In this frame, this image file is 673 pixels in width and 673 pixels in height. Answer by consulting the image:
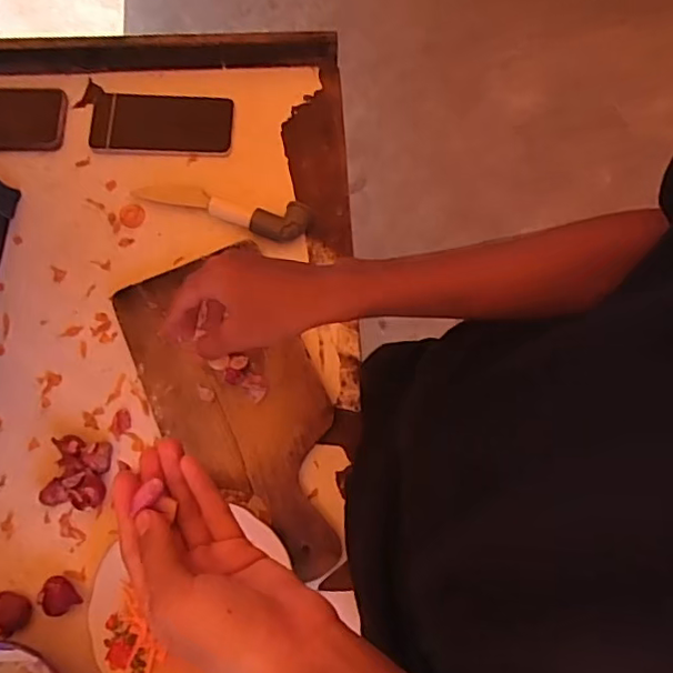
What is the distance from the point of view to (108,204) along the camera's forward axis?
2.342 feet

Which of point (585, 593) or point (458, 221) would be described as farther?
point (458, 221)

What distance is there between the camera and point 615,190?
1.580m

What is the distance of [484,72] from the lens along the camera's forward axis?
5.607 feet

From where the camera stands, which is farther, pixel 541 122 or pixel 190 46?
pixel 541 122

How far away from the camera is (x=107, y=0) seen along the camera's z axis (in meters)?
1.709

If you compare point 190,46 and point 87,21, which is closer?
point 190,46

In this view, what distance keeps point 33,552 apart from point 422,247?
115.1 centimetres

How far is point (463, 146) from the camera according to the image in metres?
1.627

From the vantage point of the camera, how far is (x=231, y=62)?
761 millimetres

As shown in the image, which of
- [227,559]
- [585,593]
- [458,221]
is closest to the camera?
[227,559]

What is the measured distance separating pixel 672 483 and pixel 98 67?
2.457 ft

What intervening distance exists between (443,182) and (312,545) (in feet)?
3.893

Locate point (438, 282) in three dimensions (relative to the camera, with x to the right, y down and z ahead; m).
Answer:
(0.069, -0.037, 0.429)

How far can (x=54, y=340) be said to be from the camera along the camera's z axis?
666 mm

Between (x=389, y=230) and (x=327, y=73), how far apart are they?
77.2 centimetres

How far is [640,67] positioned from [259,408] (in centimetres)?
161.4

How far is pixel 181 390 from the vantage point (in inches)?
25.06

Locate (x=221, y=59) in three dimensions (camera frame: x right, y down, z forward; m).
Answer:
(-0.139, -0.335, 0.759)

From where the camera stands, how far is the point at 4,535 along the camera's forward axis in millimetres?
606

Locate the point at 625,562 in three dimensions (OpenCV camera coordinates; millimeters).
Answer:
(226, 176, 490)

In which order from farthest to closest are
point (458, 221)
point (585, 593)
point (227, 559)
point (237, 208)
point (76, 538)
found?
point (458, 221)
point (237, 208)
point (76, 538)
point (585, 593)
point (227, 559)

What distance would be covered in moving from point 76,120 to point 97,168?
67 mm
